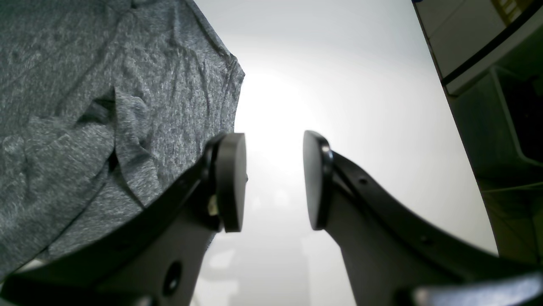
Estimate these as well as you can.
1. For the log: distance between pixel <198, 140> and pixel <516, 200>, in centimetres?
173.4 centimeters
2. Camera-to-pixel <256, 276> range, in centimetres?
24.0 centimeters
3. Judging by depth only, is pixel <516, 200> nearer to the viewer than pixel <198, 140>? Write 1 for yes and 0 for no.
0
4. From this vantage point, how far off is pixel <180, 267>, in centimetres?
7.0 centimeters
5. In this picture, how far from the camera is pixel <347, 290>, in centimetres?
25.9 centimeters
6. Camera distance of pixel <31, 25>, in centimetres?
27.6 centimeters
